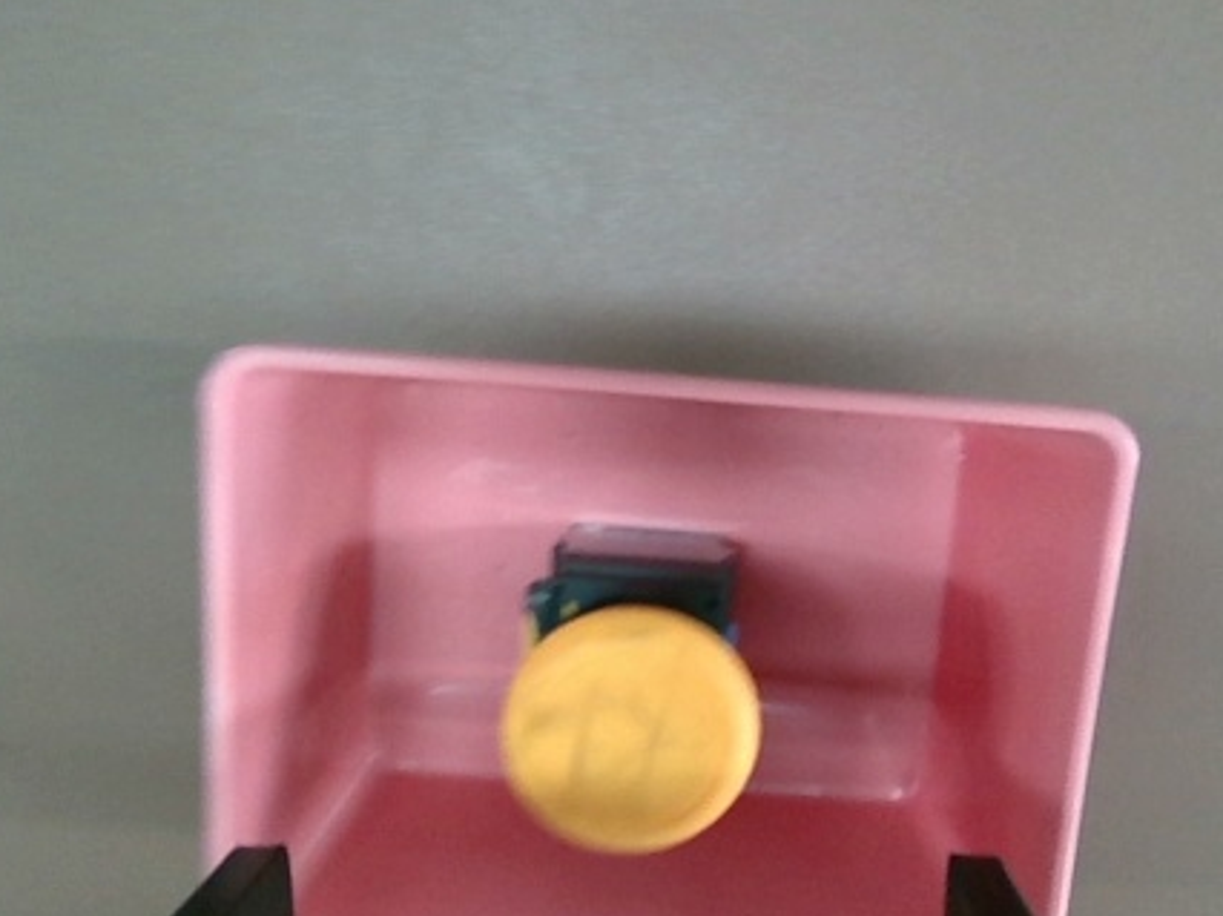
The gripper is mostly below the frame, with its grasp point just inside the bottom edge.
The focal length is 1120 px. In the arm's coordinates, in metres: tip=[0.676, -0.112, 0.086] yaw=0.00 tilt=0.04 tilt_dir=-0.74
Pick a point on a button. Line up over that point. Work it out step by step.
Button: at (630, 733)
Spot straight below the gripper: (630, 857)
Offset right in the image ≈ 0.000 m
Offset up in the image ≈ 0.020 m
Image right, in the arm's axes = (cos(yaw), sin(yaw)) = (cos(0.00), sin(0.00)) = (1.000, 0.000)
Image up, in the arm's axes = (-sin(yaw), cos(yaw)) = (0.000, 1.000)
Move = offset right · image right + offset up · image up = 0.000 · (1.000, 0.000) + 0.020 · (0.000, 1.000) = (0.000, 0.020) m
Goal = tip + move = (0.676, -0.112) + (0.000, 0.020) = (0.676, -0.092) m
Length of the move = √(0.000² + 0.020²) = 0.02000 m
Lined up to begin with (within 0.02 m)? 0.02000 ≥ 0.02, so no
